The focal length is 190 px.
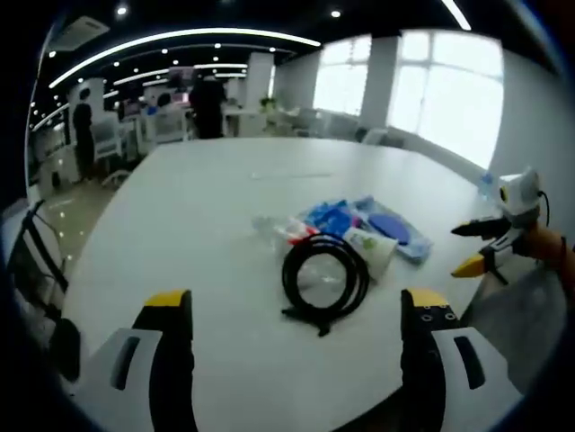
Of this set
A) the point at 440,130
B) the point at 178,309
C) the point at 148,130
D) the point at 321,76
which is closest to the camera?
the point at 178,309

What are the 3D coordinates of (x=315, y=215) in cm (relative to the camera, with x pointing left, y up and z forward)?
(-4.0, -0.9, 36.8)

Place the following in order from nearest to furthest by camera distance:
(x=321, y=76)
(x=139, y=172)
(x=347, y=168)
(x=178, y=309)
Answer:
(x=178, y=309) < (x=139, y=172) < (x=347, y=168) < (x=321, y=76)

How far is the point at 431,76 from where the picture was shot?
1563 mm

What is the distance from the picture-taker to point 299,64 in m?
4.316

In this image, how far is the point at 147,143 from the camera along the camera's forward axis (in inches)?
106.50

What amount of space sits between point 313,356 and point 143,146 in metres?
3.913

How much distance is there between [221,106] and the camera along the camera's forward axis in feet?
7.300

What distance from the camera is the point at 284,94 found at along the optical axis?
17.246ft

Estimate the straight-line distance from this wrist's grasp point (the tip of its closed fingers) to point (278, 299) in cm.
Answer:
12.6

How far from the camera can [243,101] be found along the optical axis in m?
4.744

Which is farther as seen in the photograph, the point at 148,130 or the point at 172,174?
the point at 148,130

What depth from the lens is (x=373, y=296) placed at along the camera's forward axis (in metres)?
0.245

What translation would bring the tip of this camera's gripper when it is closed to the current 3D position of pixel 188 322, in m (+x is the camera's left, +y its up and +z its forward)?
(0.051, -0.005, -0.052)

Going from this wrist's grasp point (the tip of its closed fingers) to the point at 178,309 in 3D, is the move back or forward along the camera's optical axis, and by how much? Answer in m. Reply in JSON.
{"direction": "back", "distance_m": 0.049}

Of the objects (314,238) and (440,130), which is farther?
(440,130)

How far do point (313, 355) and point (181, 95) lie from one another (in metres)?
3.507

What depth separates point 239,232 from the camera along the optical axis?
0.335m

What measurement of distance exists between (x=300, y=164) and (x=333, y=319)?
1.918ft

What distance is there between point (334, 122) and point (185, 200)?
2.419 m

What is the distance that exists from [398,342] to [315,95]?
192.44 inches

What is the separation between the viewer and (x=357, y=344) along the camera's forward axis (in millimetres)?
180

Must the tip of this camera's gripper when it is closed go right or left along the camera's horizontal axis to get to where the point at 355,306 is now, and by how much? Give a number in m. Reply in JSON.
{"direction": "right", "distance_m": 0.078}

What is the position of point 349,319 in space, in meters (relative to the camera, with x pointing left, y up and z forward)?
(-0.071, -0.140, 0.211)

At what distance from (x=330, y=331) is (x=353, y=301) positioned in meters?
0.049

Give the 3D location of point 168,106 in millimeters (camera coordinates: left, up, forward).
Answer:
(1640, 1347, 1792)

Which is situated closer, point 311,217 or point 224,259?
point 224,259
